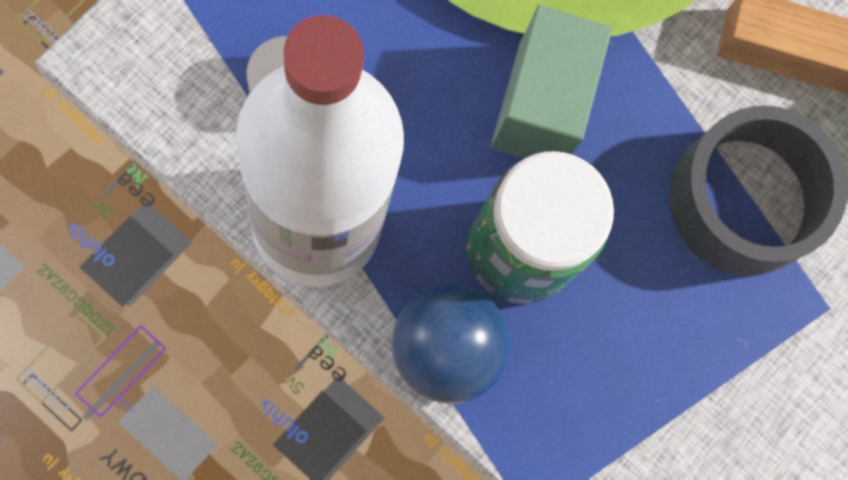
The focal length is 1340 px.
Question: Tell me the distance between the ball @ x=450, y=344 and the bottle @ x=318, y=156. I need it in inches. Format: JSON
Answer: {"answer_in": 7.3}

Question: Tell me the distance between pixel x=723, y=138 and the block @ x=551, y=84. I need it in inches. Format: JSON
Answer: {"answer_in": 4.9}

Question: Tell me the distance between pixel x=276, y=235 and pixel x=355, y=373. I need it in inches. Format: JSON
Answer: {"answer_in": 28.8}

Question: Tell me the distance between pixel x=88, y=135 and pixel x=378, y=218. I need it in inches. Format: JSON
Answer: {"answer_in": 32.2}

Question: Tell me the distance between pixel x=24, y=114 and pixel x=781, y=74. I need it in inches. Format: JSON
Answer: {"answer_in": 34.0}

